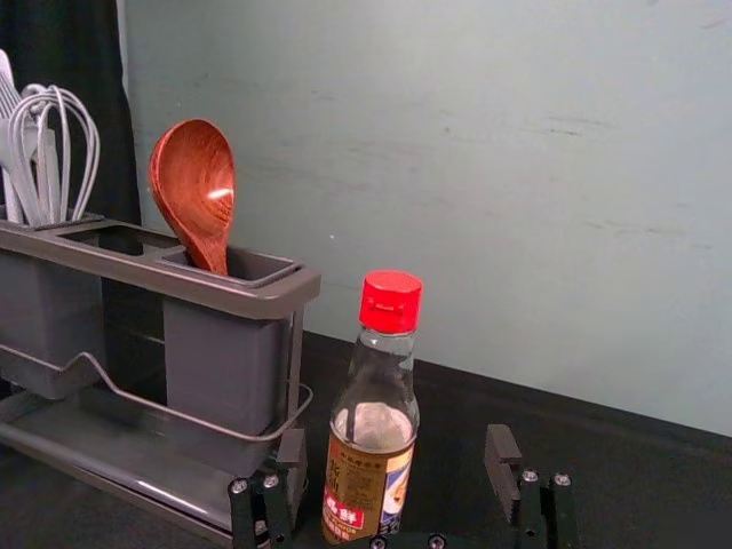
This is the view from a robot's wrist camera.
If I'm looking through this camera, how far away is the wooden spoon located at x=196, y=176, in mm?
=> 260 millimetres
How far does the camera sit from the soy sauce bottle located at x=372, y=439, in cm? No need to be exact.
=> 23 centimetres
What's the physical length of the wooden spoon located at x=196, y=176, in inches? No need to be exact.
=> 3 inches
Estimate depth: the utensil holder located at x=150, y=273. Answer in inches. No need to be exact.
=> 9 inches
